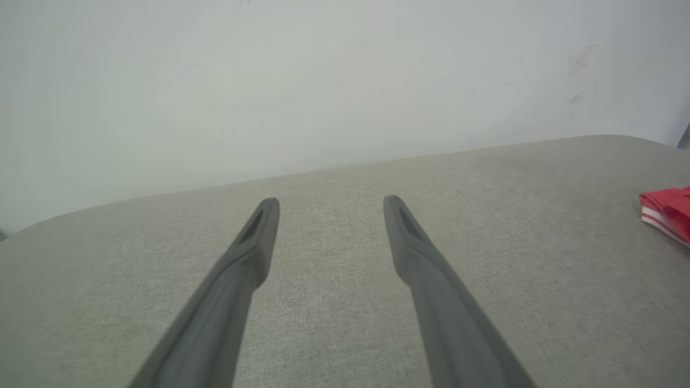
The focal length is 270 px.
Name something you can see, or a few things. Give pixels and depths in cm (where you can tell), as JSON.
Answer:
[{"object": "garment", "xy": [668, 212]}, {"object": "pale wall", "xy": [323, 81], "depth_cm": 52.2}]

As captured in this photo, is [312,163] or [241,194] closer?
[241,194]

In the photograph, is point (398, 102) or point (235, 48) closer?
point (235, 48)

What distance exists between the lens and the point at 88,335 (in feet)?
0.610

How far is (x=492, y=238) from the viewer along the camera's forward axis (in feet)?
0.818

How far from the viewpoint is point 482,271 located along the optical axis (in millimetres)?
217

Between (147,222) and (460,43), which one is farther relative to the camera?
(460,43)

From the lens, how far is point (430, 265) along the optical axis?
70mm

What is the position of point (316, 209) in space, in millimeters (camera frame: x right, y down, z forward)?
(-35, 27, 314)

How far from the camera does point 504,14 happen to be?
1.703ft

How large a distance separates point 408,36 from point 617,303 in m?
0.506

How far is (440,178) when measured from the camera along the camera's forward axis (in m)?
0.358

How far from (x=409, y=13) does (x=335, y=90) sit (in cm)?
19.9

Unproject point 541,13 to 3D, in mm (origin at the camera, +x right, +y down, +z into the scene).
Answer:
(408, -363, 530)

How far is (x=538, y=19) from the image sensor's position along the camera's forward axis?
53.5 cm

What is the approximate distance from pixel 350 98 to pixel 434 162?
235 millimetres

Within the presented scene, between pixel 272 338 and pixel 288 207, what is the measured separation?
16.3 centimetres

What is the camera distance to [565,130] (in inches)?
26.79
